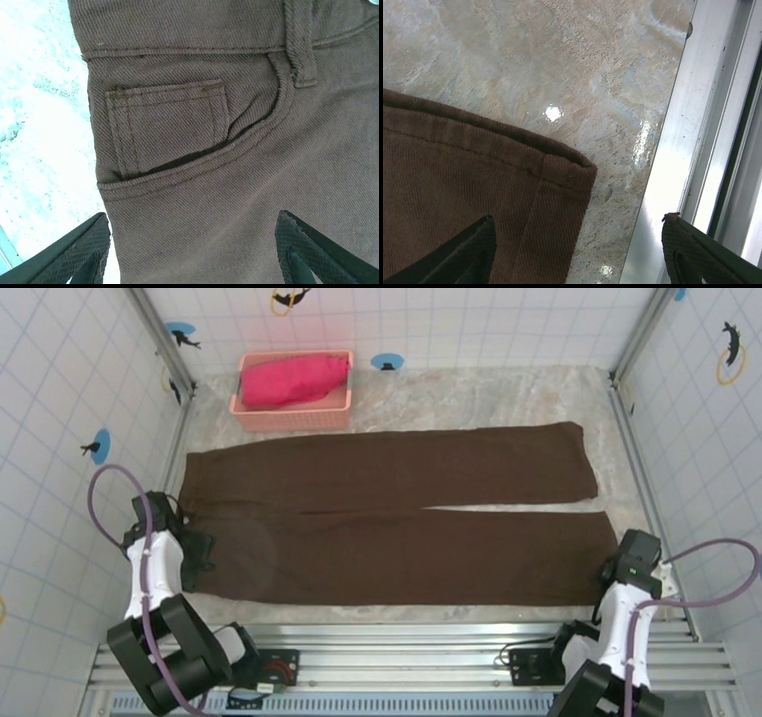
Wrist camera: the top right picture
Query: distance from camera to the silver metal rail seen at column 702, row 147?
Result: Approximately 12.5cm.
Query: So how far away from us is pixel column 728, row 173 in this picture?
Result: Approximately 12.6cm.
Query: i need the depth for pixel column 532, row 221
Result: Approximately 10.9cm.
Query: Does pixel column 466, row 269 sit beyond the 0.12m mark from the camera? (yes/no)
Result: No.
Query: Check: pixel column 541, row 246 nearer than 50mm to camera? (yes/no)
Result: No.
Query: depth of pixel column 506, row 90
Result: Approximately 11.4cm.
